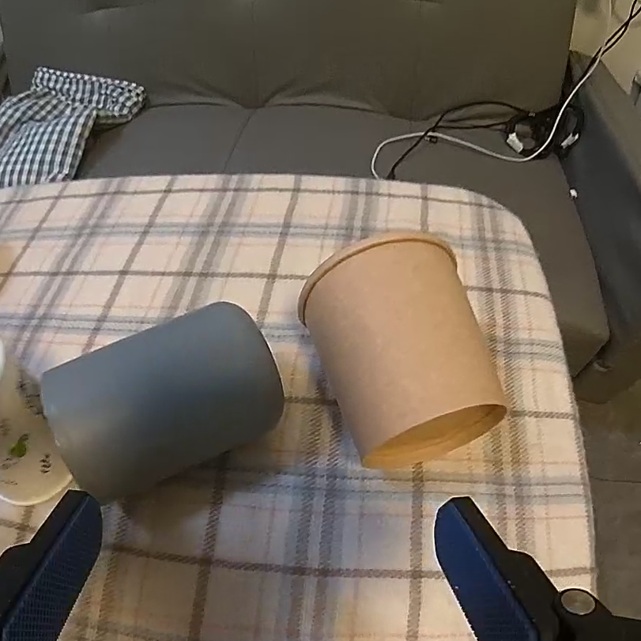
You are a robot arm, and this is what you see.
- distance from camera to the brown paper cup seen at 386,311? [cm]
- From the viewpoint of this photo, the brown paper cup seen at 386,311 is 20.5 centimeters away.
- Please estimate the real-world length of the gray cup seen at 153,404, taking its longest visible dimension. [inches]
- In real life, the gray cup seen at 153,404 is about 4.0 inches long.
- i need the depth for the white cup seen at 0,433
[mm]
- The depth of the white cup seen at 0,433 is 197 millimeters.
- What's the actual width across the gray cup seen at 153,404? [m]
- The width of the gray cup seen at 153,404 is 0.065 meters.
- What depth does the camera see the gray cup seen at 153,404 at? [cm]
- The estimated depth of the gray cup seen at 153,404 from the camera is 20.1 centimeters.
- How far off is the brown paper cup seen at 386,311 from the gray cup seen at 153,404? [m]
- The distance of the gray cup seen at 153,404 from the brown paper cup seen at 386,311 is about 0.107 meters.
